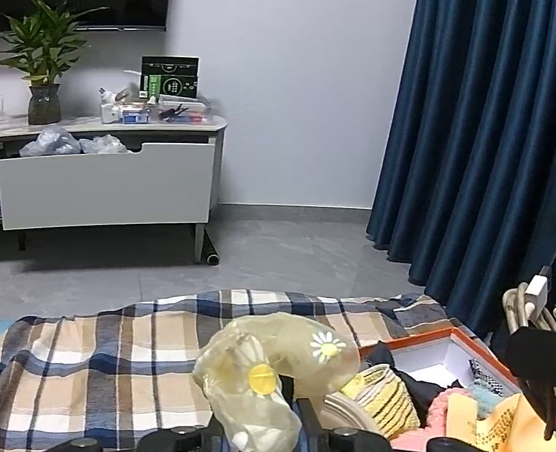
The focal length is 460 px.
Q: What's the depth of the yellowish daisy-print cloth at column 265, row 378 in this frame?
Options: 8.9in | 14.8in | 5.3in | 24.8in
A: 5.3in
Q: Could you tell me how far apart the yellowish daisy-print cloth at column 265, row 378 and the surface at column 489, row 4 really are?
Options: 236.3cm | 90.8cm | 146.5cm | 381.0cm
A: 146.5cm
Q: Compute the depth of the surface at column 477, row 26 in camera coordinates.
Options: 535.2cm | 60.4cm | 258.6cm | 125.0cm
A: 125.0cm
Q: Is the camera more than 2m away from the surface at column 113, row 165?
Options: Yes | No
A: No
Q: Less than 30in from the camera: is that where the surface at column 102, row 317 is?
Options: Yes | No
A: Yes
